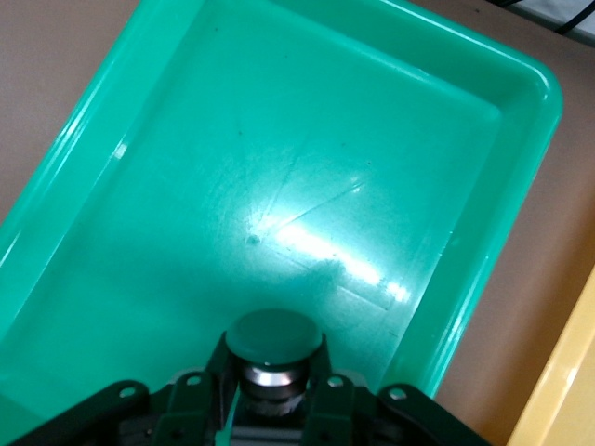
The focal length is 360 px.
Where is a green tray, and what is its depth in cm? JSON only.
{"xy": [327, 160], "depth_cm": 22.5}
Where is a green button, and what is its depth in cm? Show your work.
Pixel: (267, 336)
Edges: (226, 337), (321, 337)
Apparent size = 321 - 226 = 95 px
Actual size ≈ 3.8 cm
Depth = focal length * actual size / apparent size = 360 * 3.8 / 95 = 14.4 cm
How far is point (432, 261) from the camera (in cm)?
21.6
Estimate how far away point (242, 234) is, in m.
0.220
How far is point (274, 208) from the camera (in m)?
0.222
